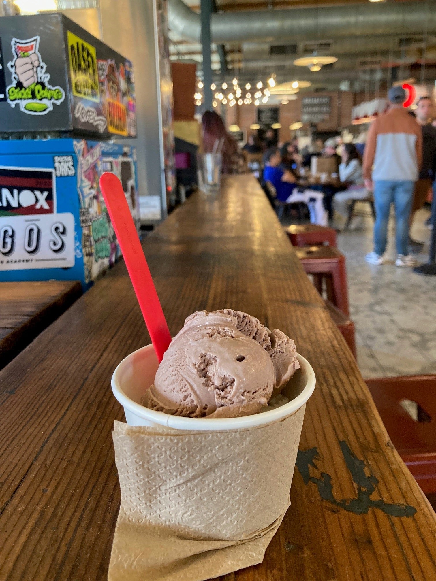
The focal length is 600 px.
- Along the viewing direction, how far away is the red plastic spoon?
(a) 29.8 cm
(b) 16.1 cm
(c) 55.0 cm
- (a) 29.8 cm
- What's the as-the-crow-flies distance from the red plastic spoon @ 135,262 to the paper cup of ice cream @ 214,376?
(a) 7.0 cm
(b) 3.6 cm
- (a) 7.0 cm
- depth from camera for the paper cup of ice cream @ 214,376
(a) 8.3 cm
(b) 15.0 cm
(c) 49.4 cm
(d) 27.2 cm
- (d) 27.2 cm
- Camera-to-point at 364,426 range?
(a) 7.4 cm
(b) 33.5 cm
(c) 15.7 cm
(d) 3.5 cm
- (b) 33.5 cm
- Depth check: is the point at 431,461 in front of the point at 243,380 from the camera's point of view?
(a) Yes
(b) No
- (b) No
